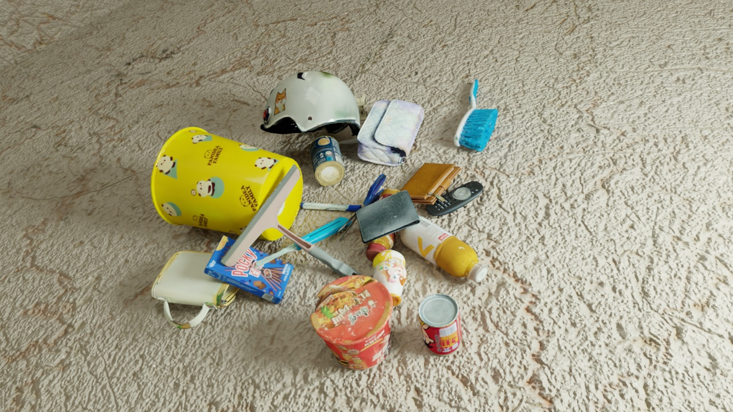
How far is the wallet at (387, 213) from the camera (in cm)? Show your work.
Edge pixels: (359, 228), (414, 206)
Actual span across the line of sight ≈ 11.9 cm
Apparent span = √((414 − 359)² + (228 − 206)²) = 59 px
Focal length ≈ 530 px
Distance from the camera = focal length × actual span ÷ apparent span = 530 × 11.9 ÷ 59 = 106.9 cm
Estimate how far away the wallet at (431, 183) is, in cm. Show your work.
Edge pixels: (450, 163), (413, 202)
Actual span across the line of sight ≈ 11.9 cm
Apparent span = √((450 − 413)² + (202 − 163)²) = 54 px
Distance from the camera = focal length × actual span ÷ apparent span = 530 × 11.9 ÷ 54 = 116.8 cm
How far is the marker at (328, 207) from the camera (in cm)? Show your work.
Edge pixels: (300, 205), (360, 208)
Actual span across the line of sight ≈ 13.7 cm
Apparent span = √((360 − 300)² + (208 − 205)²) = 60 px
Distance from the camera = focal length × actual span ÷ apparent span = 530 × 13.7 ÷ 60 = 121.0 cm
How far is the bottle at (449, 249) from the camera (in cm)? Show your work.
Edge pixels: (405, 228), (485, 277)
Actual span across the line of sight ≈ 18.1 cm
Apparent span = √((485 − 405)² + (277 − 228)²) = 94 px
Distance from the camera = focal length × actual span ÷ apparent span = 530 × 18.1 ÷ 94 = 102.1 cm
